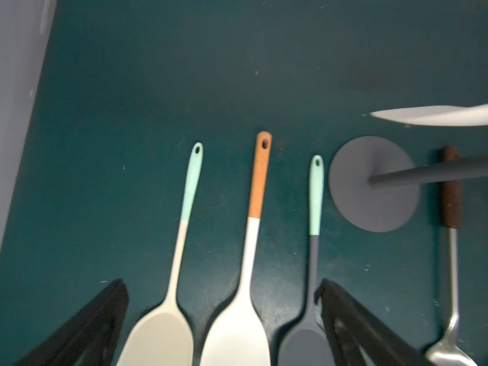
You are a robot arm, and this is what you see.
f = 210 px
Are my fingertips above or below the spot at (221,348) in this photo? The fingertips appear above the spot at (221,348) in the photo.
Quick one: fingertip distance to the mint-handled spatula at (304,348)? 28.0 centimeters, roughly.
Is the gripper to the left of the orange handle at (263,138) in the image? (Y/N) Y
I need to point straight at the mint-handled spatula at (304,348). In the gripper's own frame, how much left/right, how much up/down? You'd move 11.4 centimeters right and 24.0 centimeters down.
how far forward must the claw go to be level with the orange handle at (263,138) 23.9 centimeters forward.
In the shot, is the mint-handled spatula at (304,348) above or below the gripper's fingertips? In the shot, the mint-handled spatula at (304,348) is below the gripper's fingertips.
